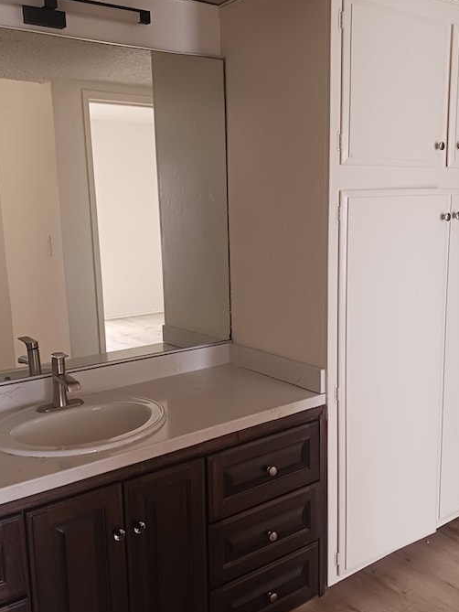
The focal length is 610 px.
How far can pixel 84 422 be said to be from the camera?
190 centimetres

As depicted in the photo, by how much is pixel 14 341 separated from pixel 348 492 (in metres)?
1.24

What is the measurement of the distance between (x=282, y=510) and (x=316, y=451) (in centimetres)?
22

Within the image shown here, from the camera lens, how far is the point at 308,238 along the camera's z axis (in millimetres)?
2000

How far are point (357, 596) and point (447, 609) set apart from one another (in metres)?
0.31

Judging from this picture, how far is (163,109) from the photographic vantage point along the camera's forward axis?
219cm

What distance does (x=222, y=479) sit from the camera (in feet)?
5.93

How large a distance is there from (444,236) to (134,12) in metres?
1.34

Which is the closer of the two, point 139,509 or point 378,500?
point 139,509

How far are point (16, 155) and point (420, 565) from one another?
2.10m

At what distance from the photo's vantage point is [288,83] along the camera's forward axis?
1.99 metres

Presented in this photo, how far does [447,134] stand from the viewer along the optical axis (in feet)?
7.20

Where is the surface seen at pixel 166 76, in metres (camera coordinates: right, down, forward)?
(-0.22, -0.81, 2.17)

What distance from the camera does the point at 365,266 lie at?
6.64 feet

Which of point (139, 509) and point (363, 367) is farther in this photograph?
point (363, 367)

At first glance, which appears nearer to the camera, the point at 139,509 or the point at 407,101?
the point at 139,509

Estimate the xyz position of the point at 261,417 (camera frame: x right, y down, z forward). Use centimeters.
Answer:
(10, 34, 186)

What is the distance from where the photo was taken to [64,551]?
152 cm

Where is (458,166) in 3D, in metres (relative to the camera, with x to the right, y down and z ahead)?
(0.85, -0.52, 2.27)

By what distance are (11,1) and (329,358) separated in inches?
57.1

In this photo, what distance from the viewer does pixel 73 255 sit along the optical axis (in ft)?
6.75
